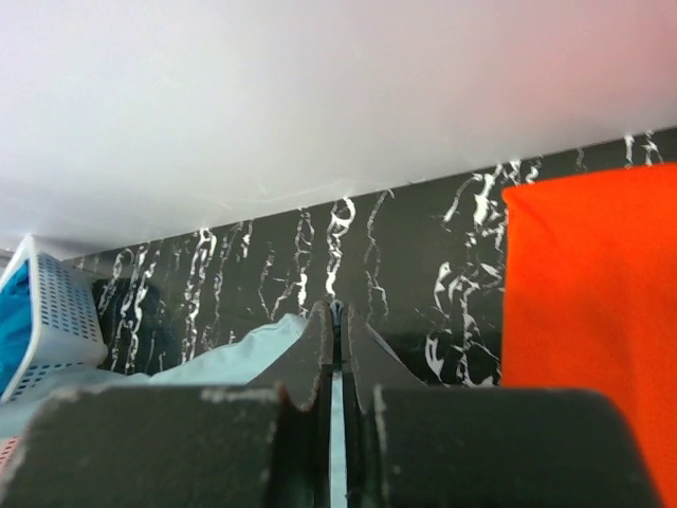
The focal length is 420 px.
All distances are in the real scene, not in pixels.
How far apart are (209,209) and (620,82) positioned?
14.57 inches

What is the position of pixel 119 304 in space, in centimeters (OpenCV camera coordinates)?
(-33.1, 6.7, 60.8)

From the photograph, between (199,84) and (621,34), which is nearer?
(621,34)

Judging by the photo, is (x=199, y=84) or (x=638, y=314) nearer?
(x=638, y=314)

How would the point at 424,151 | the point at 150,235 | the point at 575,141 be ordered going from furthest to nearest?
1. the point at 150,235
2. the point at 424,151
3. the point at 575,141

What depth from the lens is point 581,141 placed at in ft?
0.840

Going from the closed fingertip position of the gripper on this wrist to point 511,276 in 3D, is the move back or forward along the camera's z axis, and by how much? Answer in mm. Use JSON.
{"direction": "forward", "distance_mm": 95}

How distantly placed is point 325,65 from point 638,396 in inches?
8.79

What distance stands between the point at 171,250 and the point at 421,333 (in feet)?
1.280

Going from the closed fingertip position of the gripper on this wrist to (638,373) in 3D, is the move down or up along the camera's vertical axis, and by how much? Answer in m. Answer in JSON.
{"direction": "down", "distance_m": 0.035}

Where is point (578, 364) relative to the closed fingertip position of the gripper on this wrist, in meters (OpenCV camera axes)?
(0.122, 0.035, 0.061)

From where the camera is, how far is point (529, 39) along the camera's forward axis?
0.188 metres

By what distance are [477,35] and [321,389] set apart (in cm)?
18.2

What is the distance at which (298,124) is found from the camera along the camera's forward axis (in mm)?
273

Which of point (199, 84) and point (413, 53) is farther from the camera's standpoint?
point (199, 84)

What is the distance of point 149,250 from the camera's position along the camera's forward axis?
1.946 feet

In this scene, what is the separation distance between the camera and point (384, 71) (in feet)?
0.715

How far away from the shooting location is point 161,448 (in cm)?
3.1

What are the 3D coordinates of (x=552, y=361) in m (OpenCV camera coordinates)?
(0.111, 0.054, 0.217)

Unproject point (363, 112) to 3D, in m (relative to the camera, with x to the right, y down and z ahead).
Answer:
(0.013, -0.089, 0.254)

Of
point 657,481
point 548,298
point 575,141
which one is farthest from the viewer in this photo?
point 575,141

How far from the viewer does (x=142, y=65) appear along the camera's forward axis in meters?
0.231

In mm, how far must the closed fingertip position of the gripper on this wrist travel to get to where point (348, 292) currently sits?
196

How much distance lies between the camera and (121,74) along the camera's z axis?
0.240 meters

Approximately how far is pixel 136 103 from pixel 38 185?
24.3cm

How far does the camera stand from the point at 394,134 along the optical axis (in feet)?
0.901

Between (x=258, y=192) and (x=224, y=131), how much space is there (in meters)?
0.100
